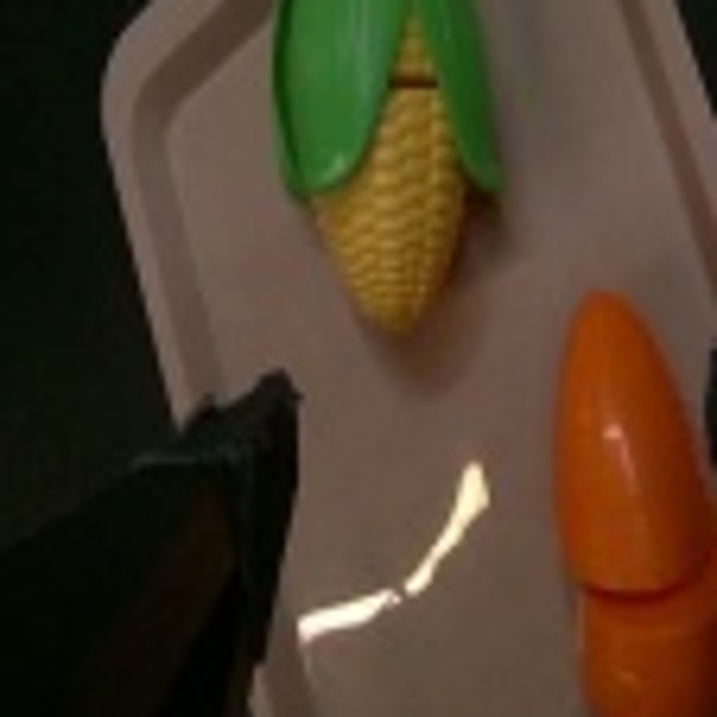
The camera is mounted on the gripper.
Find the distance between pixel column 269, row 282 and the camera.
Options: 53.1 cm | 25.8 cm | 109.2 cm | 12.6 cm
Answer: 25.8 cm
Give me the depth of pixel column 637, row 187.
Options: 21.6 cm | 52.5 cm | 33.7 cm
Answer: 21.6 cm
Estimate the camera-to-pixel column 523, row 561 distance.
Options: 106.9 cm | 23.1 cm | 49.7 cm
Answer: 23.1 cm
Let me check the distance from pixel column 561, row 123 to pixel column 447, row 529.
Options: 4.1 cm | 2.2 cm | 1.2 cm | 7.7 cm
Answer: 7.7 cm
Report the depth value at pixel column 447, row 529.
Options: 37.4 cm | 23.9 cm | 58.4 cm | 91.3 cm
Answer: 23.9 cm
